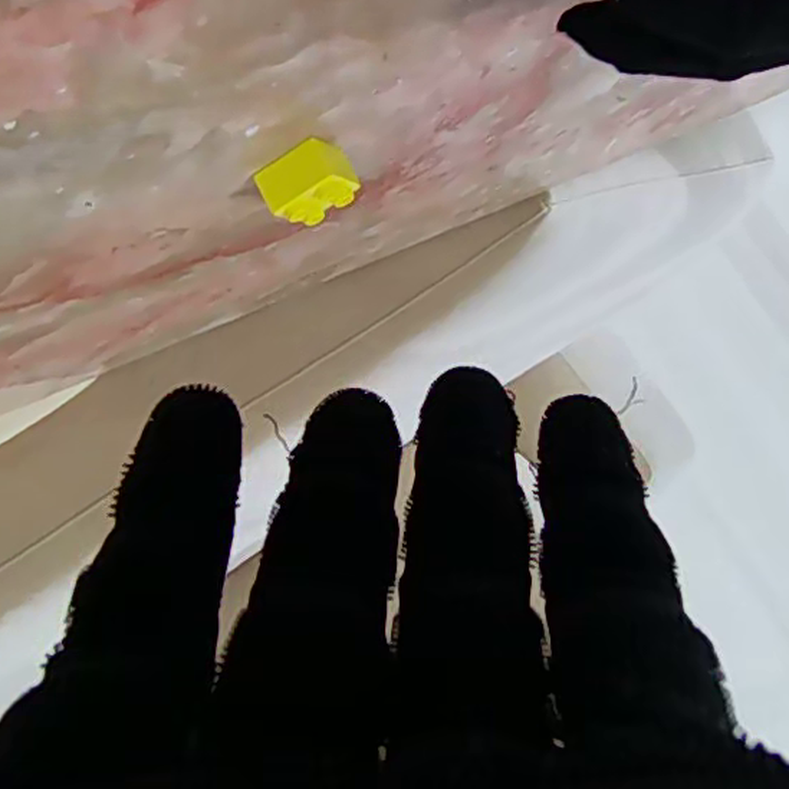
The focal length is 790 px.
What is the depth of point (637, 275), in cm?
65.0
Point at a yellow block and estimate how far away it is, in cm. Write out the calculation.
Location: (303, 181)
Endpoints: (271, 209), (346, 159)
Size in pixels = sqrt((346 - 271)^2 + (209 - 159)^2) = 90 px
Physical size: about 3.8 cm
Distance = focal length * physical size / size in pixels = 790 * 3.8 / 90 = 33.4 cm
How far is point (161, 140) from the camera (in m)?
0.260
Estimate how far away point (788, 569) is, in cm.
58.4
